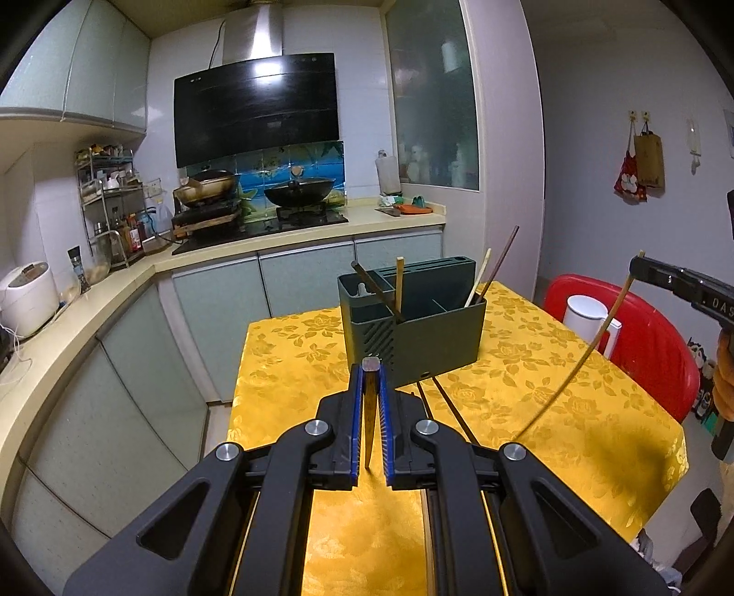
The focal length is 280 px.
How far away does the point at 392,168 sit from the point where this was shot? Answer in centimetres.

The depth is 138.7 cm.

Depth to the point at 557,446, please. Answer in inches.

The camera is 10.6 in from the point at 557,446.

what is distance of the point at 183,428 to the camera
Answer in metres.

It's 0.863 m away.

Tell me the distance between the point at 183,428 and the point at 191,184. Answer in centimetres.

Close to 95.3 cm.

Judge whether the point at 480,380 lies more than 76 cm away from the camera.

nope

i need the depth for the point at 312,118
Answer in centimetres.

Roughly 115.3 cm.

